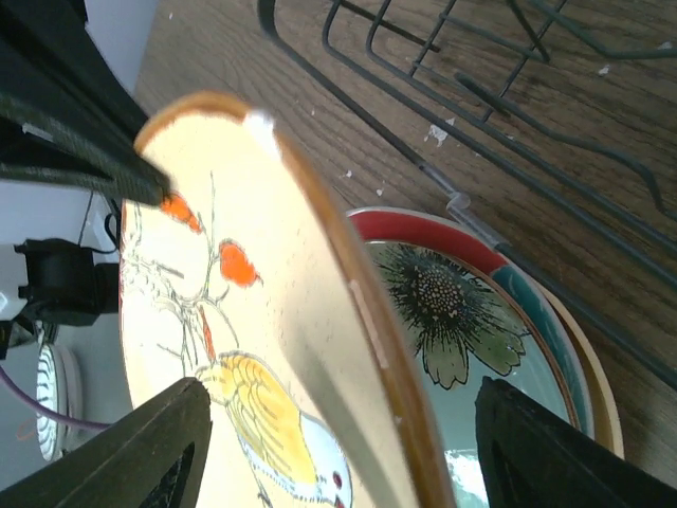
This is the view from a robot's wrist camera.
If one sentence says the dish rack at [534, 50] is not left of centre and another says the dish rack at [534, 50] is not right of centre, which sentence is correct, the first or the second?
The first.
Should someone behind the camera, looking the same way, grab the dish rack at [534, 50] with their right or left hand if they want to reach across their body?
Left.
